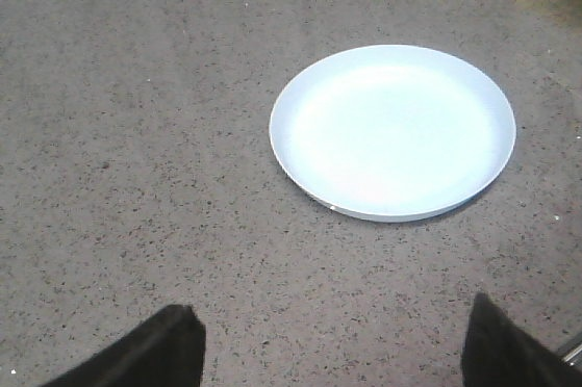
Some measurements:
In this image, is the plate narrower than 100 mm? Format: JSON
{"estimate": false}
